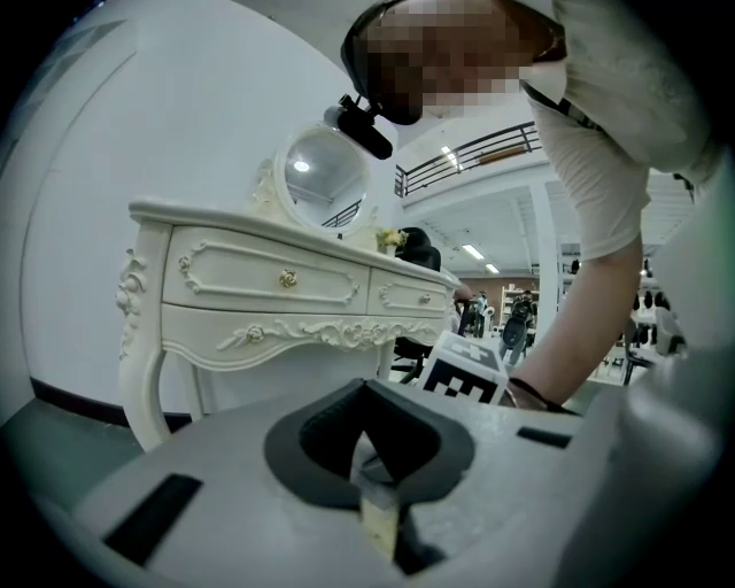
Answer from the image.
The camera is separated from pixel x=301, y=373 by 29.8 inches.
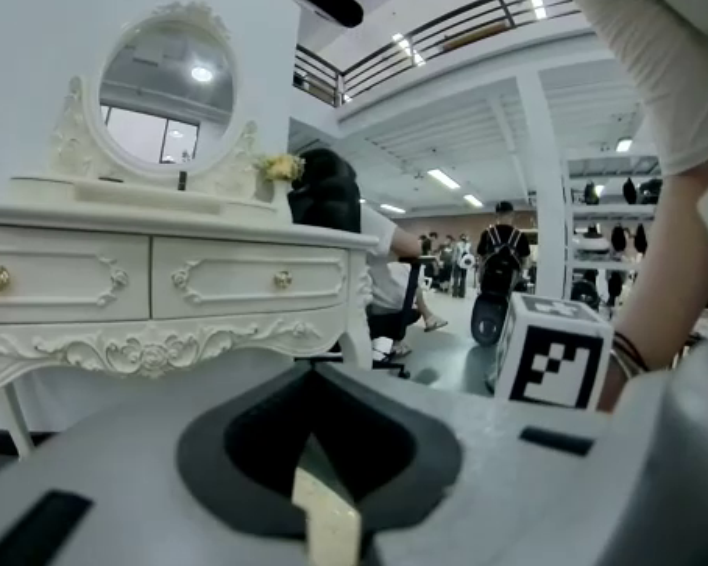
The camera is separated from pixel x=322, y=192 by 33.3 inches.
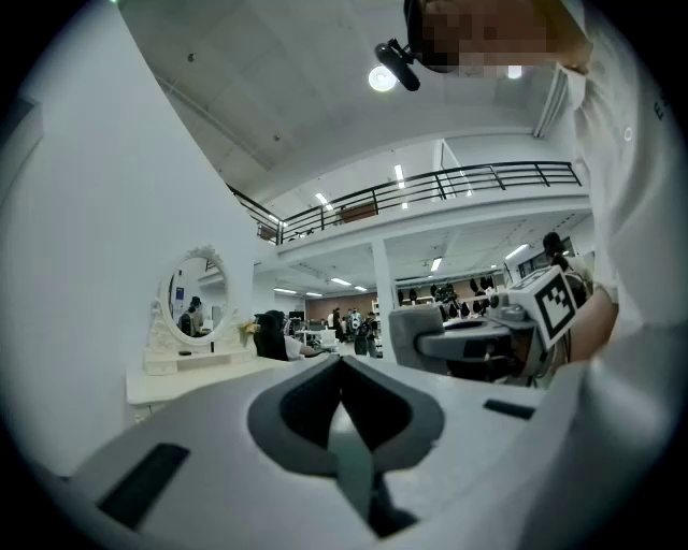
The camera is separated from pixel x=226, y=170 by 160.7 inches.
